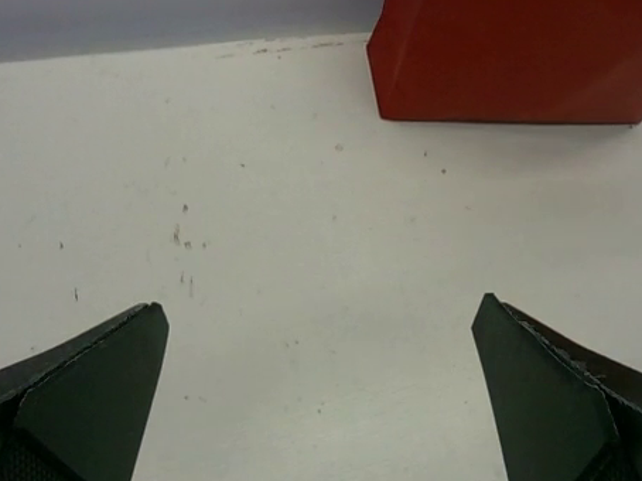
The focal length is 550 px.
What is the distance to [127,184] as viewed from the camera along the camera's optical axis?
19.97 inches

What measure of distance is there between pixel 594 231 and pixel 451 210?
0.148 meters

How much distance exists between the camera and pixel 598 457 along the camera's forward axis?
0.249 feet

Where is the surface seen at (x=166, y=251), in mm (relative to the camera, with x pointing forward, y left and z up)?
(478, 132, -9)

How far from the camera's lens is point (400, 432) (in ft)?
1.381

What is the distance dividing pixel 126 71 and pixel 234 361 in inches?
12.97

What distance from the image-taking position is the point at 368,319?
1.528ft

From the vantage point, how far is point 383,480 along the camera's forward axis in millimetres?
402

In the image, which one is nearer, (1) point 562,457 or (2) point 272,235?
(1) point 562,457

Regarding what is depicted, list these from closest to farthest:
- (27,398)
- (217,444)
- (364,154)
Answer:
(27,398), (217,444), (364,154)

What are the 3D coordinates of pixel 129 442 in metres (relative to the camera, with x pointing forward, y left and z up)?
(0.127, 0.044, -0.046)

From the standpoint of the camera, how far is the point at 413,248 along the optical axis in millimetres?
505

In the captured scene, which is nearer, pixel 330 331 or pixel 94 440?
pixel 94 440

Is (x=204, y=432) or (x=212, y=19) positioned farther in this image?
(x=212, y=19)

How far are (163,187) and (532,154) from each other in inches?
14.84

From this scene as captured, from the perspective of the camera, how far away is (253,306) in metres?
0.461

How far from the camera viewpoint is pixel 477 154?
569 mm

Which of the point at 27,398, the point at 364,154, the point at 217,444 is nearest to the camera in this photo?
the point at 27,398

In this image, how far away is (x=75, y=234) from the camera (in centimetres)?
47.7

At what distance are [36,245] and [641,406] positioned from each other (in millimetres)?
486

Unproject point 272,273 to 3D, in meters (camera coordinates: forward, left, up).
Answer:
(0.478, 0.042, -0.029)

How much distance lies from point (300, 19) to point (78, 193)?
328 mm

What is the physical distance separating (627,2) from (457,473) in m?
0.409
